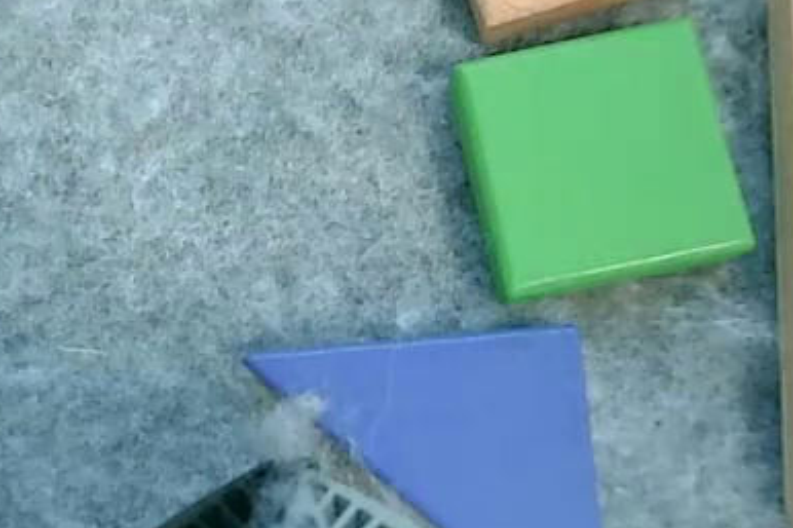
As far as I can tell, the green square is 0.130 m from the camera.
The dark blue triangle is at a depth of 0.126 m.
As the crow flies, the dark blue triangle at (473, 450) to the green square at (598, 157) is 0.045 m.
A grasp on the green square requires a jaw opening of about 0.035 m.
